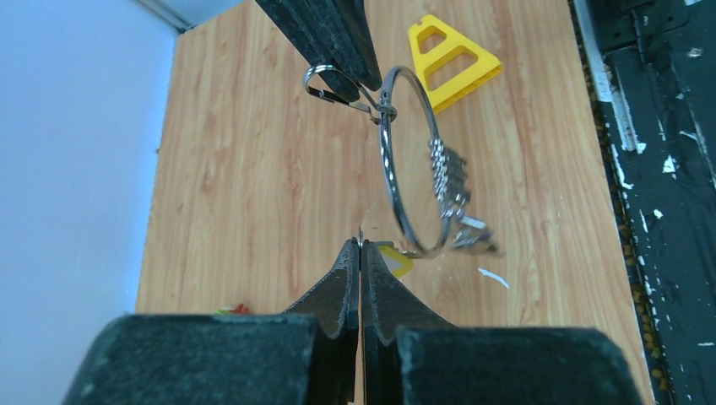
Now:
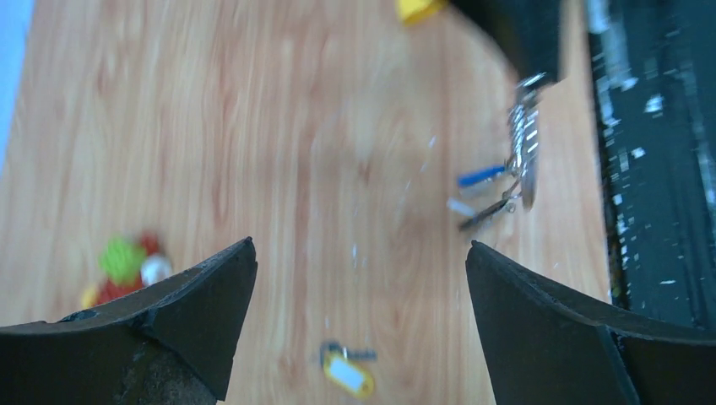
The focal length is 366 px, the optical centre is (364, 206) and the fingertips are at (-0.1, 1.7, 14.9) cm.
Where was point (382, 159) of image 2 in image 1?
[419, 233]
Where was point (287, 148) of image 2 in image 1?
[342, 229]
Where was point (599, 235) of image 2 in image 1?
[627, 296]
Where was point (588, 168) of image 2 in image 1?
[609, 230]
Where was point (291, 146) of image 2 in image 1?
[345, 227]
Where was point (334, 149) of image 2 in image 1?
[380, 228]
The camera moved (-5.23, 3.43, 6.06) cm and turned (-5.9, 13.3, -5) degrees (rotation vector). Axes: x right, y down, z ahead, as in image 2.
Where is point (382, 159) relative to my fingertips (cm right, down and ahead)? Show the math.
Match in image 1: (419, 233)
Lens distortion: small
With the camera's turn undone = (419, 233) rotated by (5.9, -13.3, 5) degrees = (333, 196)
Shift in x = 333 - 382 = -49 px
Pixels from centre = 333 - 364 = -31 px
Depth = (focal length · move right - pixels from centre · move ahead) / shift = (366 · (-5.23) - (-31) · 6.06) / (-49) = (-1914.18 - (-187.86)) / (-49) = -1726.32 / (-49) = 35.2 cm
Right of the camera = (x - centre x) · depth / focal length = (382 - 364) · 35.2 / 366 = 1.7 cm
Down from the camera = (y - centre y) · depth / focal length = (159 - 206) · 35.2 / 366 = -4.5 cm
Offset = (right, down, depth) - fingertips = (1.7, -4.5, 35.2) - (-0.1, 1.7, 14.9) = (1.8, -6.2, 20.3) cm
If I closed now, would that point be between the fingertips? no
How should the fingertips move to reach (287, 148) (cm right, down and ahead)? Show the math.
Match in image 1: (342, 229)
Lens distortion: small
With the camera's turn undone = (342, 229) rotated by (5.9, -13.3, 5) degrees = (254, 185)
Shift in y = 185 - 148 = 37 px
Pixels from centre = 185 - 206 = -21 px
Depth = (focal length · move down - pixels from centre · move ahead) / shift = (366 · 3.43 - (-21) · 6.06) / 37 = (1255.38 - (-127.26)) / 37 = 1382.64 / 37 = 37.4 cm
Right of the camera = (x - centre x) · depth / focal length = (287 - 364) · 37.4 / 366 = -7.9 cm
Down from the camera = (y - centre y) · depth / focal length = (148 - 206) · 37.4 / 366 = -5.9 cm
Offset = (right, down, depth) - fingertips = (-7.9, -5.9, 37.4) - (-0.1, 1.7, 14.9) = (-7.8, -7.6, 22.5) cm
If I closed now, would that point be between the fingertips? no
